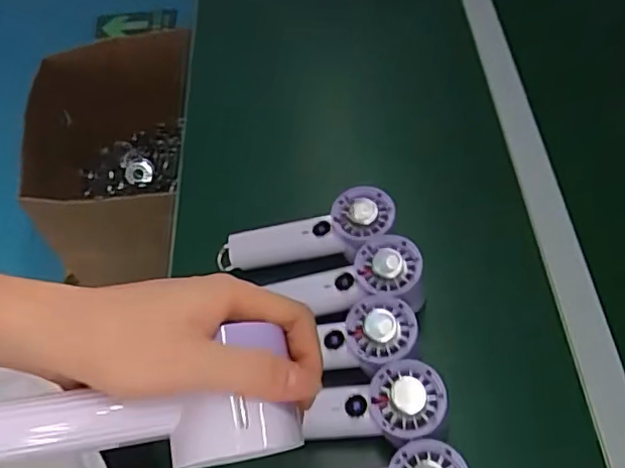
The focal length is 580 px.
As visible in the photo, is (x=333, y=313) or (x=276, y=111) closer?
(x=333, y=313)

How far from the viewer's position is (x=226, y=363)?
0.840ft

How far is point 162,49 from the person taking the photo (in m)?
1.267

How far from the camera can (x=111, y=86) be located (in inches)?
52.11

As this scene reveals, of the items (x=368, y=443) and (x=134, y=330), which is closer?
(x=134, y=330)

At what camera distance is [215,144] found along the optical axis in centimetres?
191.3

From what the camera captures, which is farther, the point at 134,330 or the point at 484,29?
the point at 484,29

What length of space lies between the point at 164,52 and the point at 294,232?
2.702 feet

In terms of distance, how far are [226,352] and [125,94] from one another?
1.215 metres

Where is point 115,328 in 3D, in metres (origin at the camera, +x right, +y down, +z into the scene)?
(-0.085, 0.040, 0.250)

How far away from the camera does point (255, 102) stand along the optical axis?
5.678 ft

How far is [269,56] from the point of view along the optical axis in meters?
1.568

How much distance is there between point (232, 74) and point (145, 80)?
0.413 metres

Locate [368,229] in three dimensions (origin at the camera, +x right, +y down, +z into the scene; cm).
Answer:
(5.6, -0.5, 58.1)

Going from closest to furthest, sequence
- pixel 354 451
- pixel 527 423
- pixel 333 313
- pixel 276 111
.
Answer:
pixel 354 451 → pixel 333 313 → pixel 527 423 → pixel 276 111

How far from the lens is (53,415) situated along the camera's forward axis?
0.842ft

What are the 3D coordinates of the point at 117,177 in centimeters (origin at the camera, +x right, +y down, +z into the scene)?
(-50.8, -14.8, 151.5)

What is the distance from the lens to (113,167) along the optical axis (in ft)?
4.930

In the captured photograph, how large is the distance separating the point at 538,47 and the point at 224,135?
1.007 metres

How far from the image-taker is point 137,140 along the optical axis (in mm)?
1489

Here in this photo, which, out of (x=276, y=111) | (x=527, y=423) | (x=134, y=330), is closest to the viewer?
(x=134, y=330)

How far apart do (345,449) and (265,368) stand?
0.939 feet

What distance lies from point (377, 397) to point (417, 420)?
38mm
